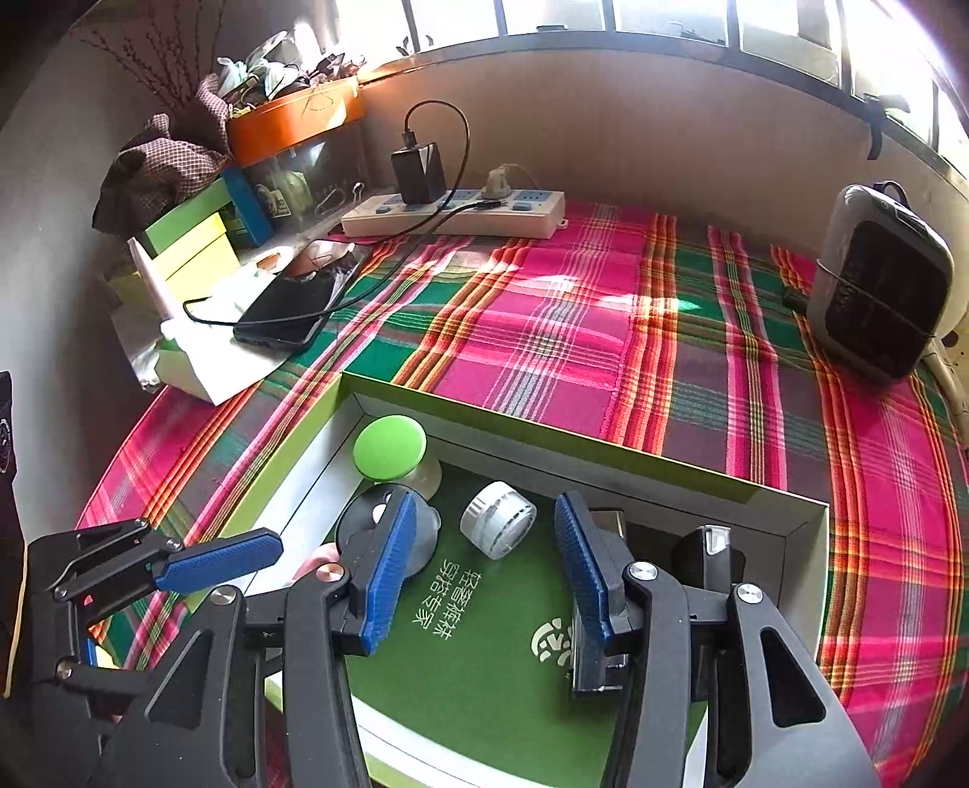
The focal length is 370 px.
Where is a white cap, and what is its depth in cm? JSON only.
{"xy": [498, 526], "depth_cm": 13.4}
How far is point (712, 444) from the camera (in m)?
0.17
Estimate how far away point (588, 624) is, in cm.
7.5
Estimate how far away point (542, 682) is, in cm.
11.3
